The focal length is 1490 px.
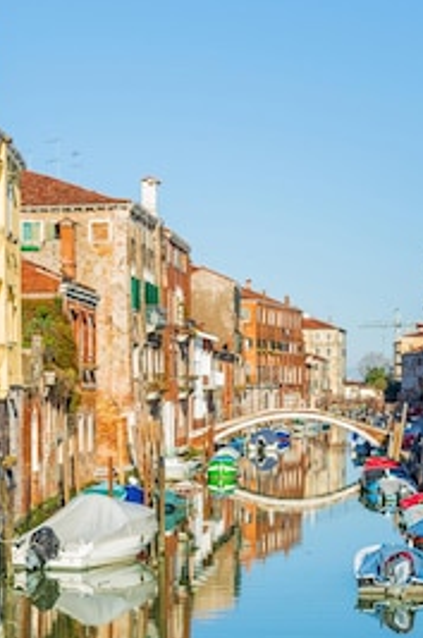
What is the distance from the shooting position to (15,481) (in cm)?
3127

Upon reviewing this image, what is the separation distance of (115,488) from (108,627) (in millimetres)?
14678

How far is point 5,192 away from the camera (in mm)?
30599

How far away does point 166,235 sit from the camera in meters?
54.6

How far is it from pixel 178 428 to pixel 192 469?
7281mm

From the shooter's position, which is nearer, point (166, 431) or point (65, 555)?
point (65, 555)

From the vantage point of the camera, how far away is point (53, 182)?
155 ft

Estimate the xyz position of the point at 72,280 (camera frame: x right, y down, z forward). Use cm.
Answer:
(-380, -104, 4163)

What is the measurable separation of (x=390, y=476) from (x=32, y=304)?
1480cm

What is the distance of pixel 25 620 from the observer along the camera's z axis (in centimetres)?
2377

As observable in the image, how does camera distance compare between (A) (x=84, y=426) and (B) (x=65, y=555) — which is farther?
(A) (x=84, y=426)

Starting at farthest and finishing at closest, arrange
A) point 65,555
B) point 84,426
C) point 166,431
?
point 166,431 > point 84,426 > point 65,555

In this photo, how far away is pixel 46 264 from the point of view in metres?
43.8

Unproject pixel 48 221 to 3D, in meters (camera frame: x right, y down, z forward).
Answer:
(-4.81, -2.89, 45.18)

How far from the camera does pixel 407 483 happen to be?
144 ft

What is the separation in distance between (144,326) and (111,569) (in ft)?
66.0

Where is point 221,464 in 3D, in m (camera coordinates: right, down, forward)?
(0.33, 5.14, 52.53)

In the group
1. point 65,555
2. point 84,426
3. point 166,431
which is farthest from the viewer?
point 166,431

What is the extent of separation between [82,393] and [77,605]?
15.7 m

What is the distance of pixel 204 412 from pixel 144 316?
19.2 metres

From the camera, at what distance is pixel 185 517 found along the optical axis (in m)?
41.0

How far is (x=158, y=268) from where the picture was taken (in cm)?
5295
